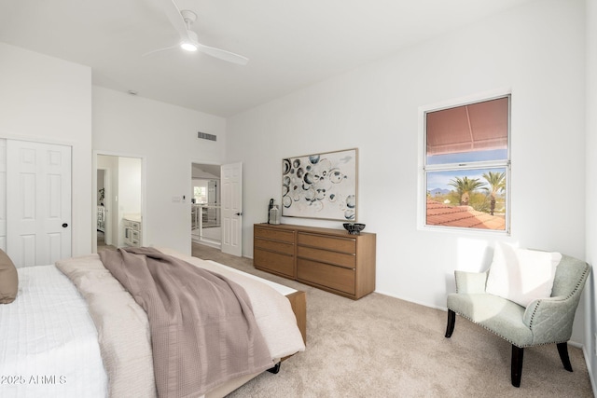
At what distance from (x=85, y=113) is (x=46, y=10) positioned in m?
1.34

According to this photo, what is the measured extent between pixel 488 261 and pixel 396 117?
6.13ft

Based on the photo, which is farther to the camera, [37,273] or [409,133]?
[409,133]

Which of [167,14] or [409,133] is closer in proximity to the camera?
[167,14]

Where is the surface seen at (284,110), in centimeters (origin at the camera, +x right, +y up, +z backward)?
(-25, 154, -470)

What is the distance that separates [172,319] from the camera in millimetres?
1382

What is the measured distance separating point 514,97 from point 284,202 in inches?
131

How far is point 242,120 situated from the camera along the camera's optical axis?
18.3 ft

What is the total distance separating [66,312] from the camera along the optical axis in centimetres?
145

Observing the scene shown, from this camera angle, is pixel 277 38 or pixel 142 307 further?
pixel 277 38

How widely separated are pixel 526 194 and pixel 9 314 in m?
3.81

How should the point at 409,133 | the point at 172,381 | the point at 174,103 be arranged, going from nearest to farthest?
the point at 172,381 < the point at 409,133 < the point at 174,103

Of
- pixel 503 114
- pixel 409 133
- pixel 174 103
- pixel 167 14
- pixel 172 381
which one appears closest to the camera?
pixel 172 381

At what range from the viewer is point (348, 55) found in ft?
11.0

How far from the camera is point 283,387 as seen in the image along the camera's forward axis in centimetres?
176

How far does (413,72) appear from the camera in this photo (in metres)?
3.19

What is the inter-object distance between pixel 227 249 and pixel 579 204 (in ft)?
17.5

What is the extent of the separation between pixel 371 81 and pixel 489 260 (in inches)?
98.7

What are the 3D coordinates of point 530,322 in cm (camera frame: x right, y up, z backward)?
(151, -80, -176)

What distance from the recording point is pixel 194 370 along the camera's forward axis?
1.34 meters

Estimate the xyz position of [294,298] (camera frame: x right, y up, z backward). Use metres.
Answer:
(-0.03, -0.74, -2.02)

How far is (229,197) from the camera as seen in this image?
5730mm

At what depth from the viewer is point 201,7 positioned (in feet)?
8.26
